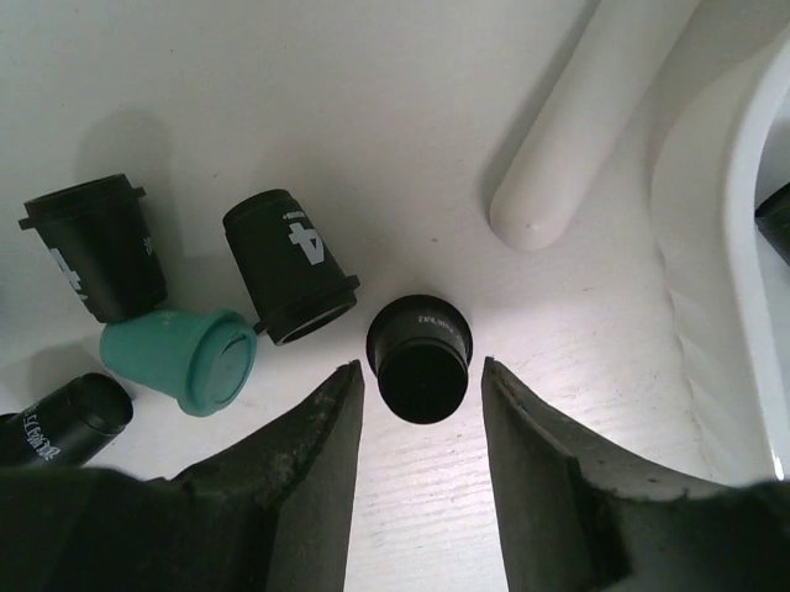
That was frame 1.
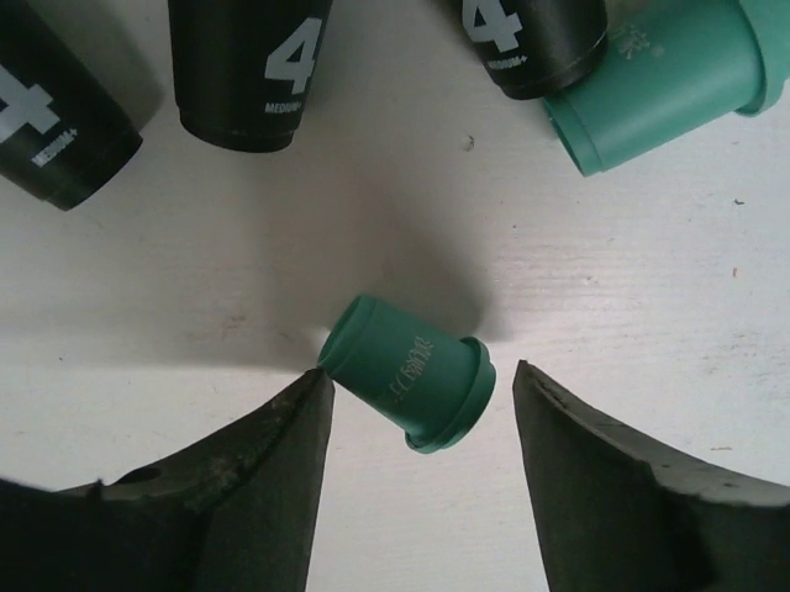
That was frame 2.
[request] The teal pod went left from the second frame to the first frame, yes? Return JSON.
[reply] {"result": "yes"}
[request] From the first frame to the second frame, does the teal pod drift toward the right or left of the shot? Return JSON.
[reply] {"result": "right"}
